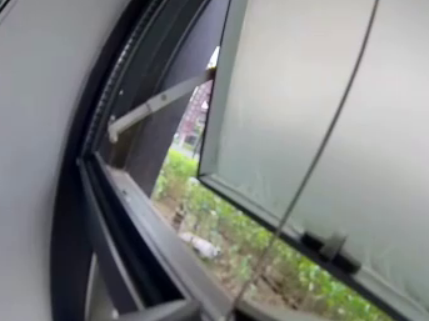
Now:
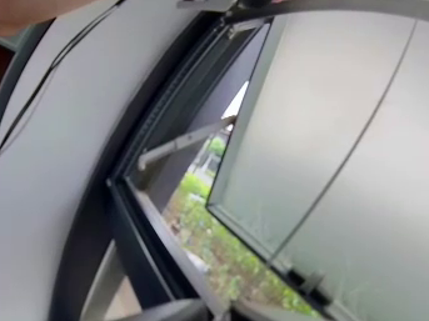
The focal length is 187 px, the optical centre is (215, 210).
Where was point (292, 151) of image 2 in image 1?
[285, 94]
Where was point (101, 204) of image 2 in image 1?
[76, 187]
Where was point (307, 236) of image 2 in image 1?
[318, 191]
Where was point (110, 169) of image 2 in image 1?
[79, 144]
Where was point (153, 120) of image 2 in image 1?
[116, 81]
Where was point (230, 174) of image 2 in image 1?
[220, 136]
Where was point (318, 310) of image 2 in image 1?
[341, 279]
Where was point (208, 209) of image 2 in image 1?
[201, 181]
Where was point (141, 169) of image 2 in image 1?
[114, 140]
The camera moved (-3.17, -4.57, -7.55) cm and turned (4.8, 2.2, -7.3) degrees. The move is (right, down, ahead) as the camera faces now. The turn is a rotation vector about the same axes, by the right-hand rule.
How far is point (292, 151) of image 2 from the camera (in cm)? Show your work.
Match in image 1: (285, 94)
Lens distortion: too large to triangulate
Depth ≈ 44.1 cm
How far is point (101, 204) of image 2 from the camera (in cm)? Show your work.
Match in image 1: (76, 187)
Lens distortion: too large to triangulate
Depth ≈ 45.0 cm
